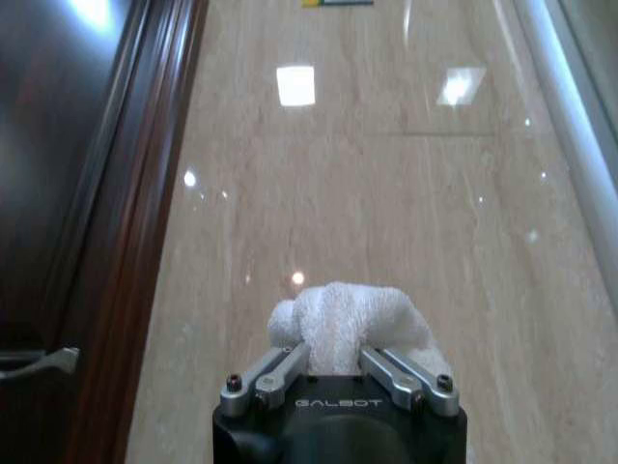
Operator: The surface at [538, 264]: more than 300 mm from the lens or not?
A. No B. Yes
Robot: B
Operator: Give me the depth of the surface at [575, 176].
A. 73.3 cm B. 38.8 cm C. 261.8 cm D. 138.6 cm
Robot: B
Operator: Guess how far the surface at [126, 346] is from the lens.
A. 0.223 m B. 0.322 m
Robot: B
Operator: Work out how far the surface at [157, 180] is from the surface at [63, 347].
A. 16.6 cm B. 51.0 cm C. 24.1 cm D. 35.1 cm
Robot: C
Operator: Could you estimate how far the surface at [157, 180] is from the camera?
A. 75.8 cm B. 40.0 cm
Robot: B
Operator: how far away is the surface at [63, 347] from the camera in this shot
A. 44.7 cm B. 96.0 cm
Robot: A
